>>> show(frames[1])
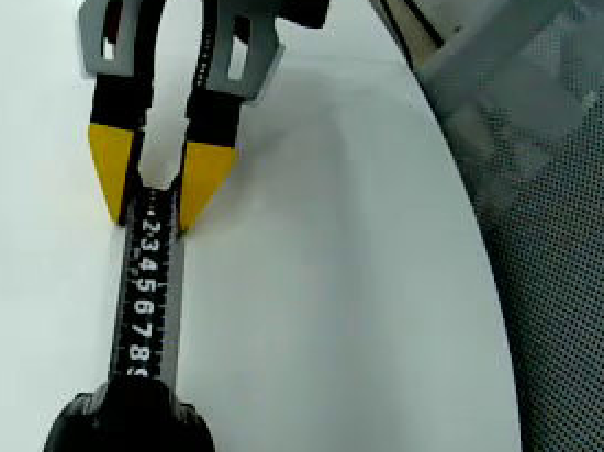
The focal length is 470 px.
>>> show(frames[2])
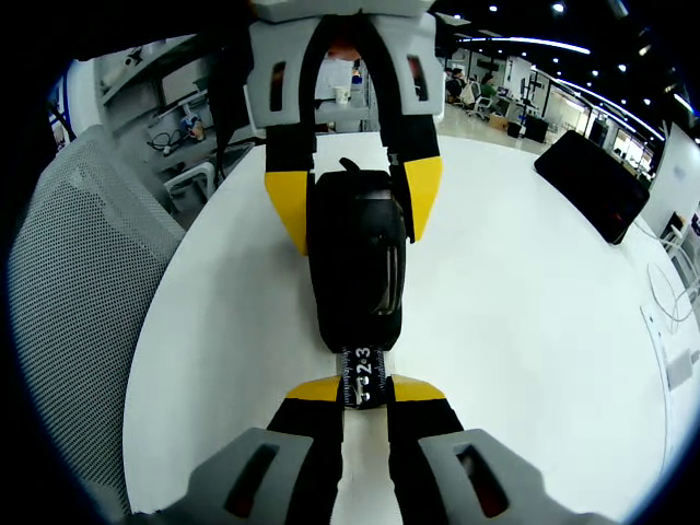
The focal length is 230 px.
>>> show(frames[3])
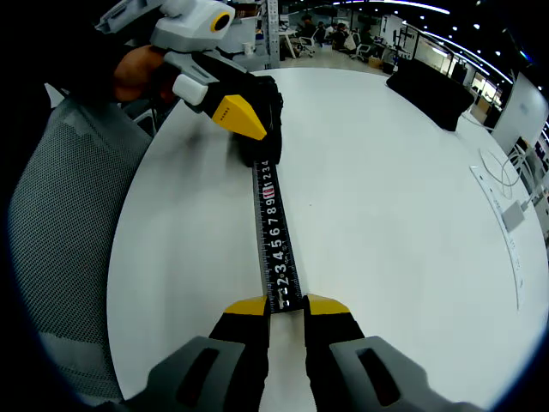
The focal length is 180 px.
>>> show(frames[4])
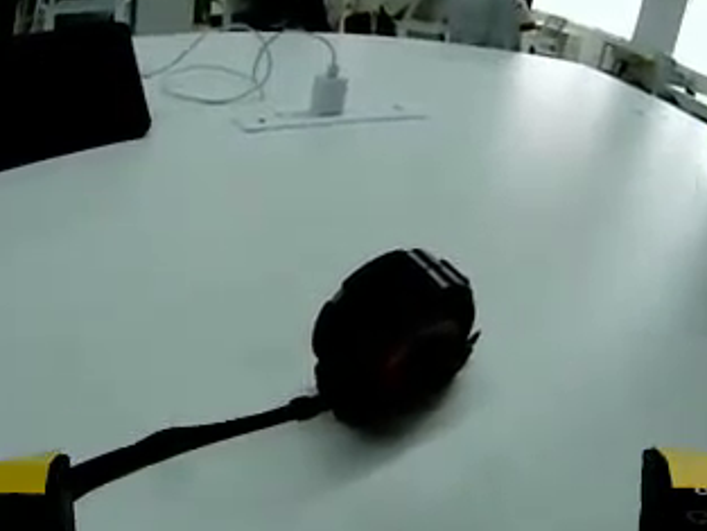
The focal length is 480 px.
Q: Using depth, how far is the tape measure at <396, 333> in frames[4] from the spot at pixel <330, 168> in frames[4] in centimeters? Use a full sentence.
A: The segment joining the tape measure at <396, 333> in frames[4] and the spot at pixel <330, 168> in frames[4] has a length of 31.7 centimetres.
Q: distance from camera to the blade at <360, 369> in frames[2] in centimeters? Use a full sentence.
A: The blade at <360, 369> in frames[2] sits 11.8 centimetres from the camera.
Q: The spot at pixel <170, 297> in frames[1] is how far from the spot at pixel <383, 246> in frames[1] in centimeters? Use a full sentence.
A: The spot at pixel <170, 297> in frames[1] lies at a distance from the spot at pixel <383, 246> in frames[1] of about 12.2 centimetres.
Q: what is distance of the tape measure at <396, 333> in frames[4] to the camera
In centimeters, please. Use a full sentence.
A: Relative to the camera, the tape measure at <396, 333> in frames[4] sits at a depth of 21.7 centimetres.
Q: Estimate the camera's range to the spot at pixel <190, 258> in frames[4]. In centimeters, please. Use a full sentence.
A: The distance between the lens and the spot at pixel <190, 258> in frames[4] is 34.4 centimetres.
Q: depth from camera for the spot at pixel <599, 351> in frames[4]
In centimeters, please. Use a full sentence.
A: The spot at pixel <599, 351> in frames[4] sits 32.7 centimetres from the camera.
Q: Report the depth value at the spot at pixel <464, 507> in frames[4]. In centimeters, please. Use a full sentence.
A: Relative to the camera, the spot at pixel <464, 507> in frames[4] sits at a depth of 21.9 centimetres.
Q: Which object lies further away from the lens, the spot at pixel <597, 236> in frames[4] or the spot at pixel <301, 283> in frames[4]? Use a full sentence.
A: Between the spot at pixel <597, 236> in frames[4] and the spot at pixel <301, 283> in frames[4], the object deeper in the scene is the spot at pixel <597, 236> in frames[4].
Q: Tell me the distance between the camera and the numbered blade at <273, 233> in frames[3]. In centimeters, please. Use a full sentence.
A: The photo places the numbered blade at <273, 233> in frames[3] at a depth of 13.9 centimetres.
